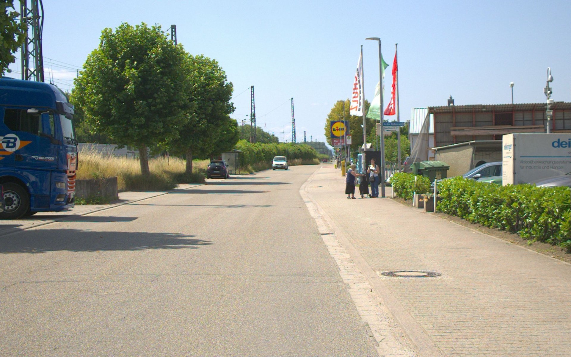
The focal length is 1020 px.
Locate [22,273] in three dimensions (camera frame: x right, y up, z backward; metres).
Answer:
(-3.59, -1.34, -14.01)

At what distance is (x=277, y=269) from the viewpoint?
14.6 m

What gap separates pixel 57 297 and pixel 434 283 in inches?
177

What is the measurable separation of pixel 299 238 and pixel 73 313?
10.4m

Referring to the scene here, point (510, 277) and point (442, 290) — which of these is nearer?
point (442, 290)

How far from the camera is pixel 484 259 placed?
1536 centimetres

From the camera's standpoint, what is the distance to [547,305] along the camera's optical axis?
10.4 meters

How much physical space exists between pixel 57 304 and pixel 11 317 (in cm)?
97

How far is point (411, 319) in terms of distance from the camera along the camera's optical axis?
31.6 feet

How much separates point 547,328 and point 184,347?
323cm

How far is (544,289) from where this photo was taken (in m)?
11.9

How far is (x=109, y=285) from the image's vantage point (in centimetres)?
1267

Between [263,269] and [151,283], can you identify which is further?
[263,269]

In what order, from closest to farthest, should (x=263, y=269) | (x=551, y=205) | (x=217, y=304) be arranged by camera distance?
1. (x=217, y=304)
2. (x=263, y=269)
3. (x=551, y=205)

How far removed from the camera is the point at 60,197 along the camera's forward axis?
27.5 m

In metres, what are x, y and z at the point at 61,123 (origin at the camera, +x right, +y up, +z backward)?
(-5.93, 1.37, -27.20)

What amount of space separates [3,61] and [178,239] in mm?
5723

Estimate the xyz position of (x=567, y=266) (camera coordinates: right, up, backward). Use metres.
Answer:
(4.03, -1.29, -14.46)

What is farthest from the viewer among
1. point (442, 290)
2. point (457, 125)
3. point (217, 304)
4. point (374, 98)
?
point (457, 125)

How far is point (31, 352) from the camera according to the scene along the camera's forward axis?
8.17 meters

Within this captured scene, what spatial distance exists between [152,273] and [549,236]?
24.6ft

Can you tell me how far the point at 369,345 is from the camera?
870cm
